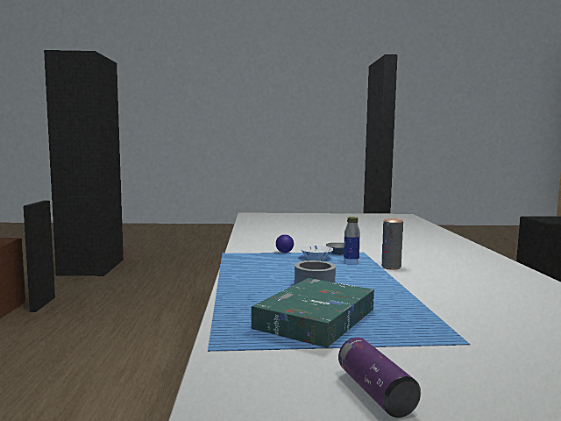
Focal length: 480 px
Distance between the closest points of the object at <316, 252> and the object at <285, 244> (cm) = 4 cm
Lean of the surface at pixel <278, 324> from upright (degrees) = 0°
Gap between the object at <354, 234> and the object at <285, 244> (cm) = 17 cm
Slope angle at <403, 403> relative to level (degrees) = 90°
